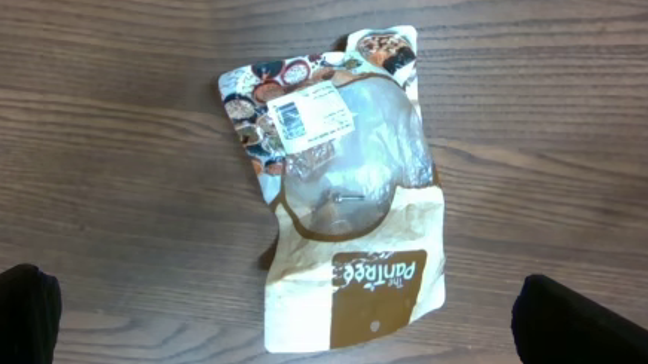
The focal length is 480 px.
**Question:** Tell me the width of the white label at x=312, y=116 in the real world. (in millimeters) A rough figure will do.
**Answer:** 46

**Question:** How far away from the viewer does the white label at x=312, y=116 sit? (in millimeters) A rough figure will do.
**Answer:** 317

